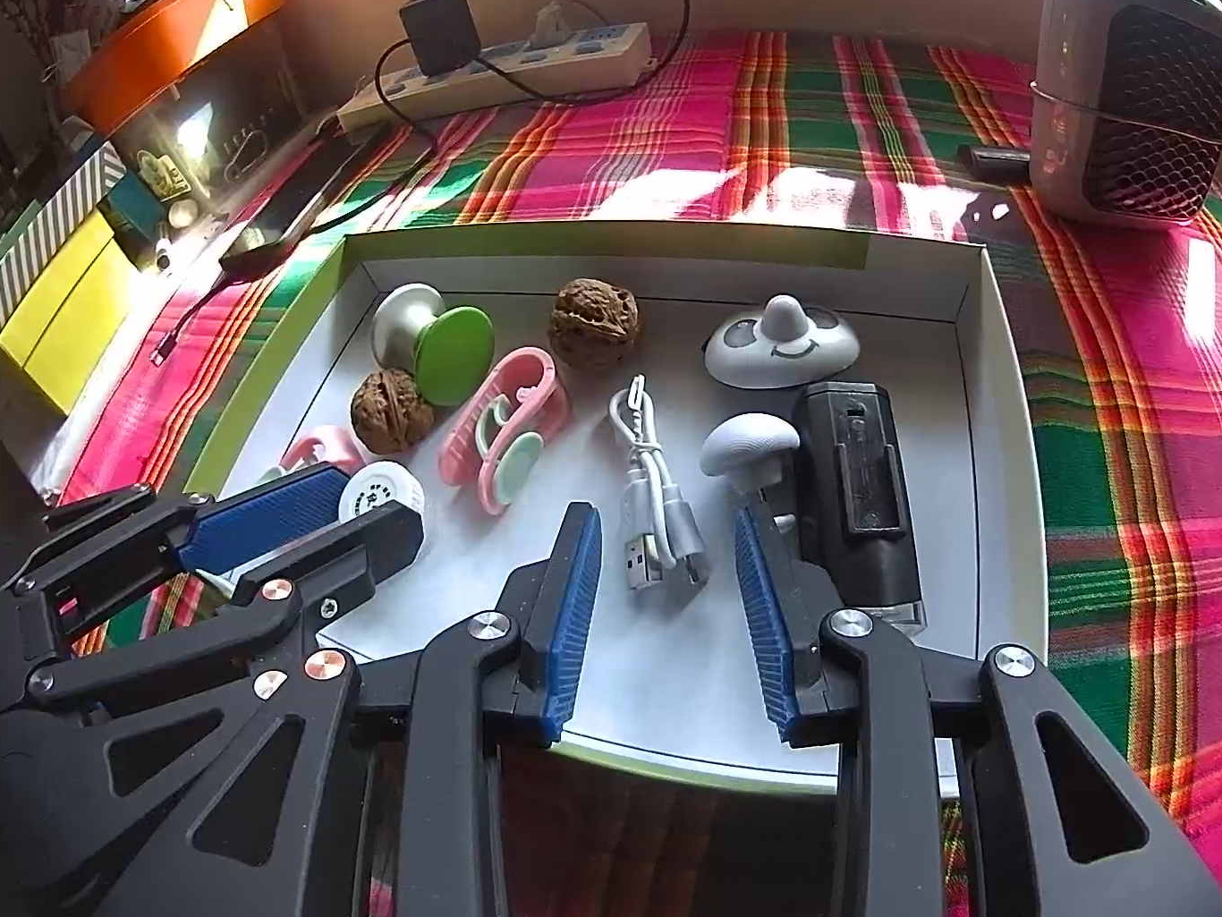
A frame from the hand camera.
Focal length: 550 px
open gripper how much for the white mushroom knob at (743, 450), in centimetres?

Approx. 2.0 centimetres

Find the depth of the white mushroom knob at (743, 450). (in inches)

Approx. 5.2 inches

